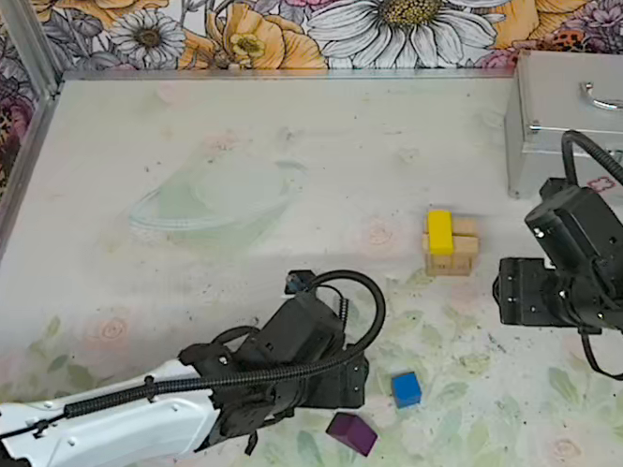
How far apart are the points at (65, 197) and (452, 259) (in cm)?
58.7
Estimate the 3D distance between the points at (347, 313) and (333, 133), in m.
0.461
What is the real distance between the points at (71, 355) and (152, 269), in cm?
15.3
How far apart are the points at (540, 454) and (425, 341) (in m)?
0.190
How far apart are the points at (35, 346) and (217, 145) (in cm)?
39.2
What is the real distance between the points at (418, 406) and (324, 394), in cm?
16.1
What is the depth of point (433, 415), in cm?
87.1
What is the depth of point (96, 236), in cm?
102.8
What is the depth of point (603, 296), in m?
0.594
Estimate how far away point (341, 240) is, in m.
1.034
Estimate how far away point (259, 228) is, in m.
1.041
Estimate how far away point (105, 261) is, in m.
1.004
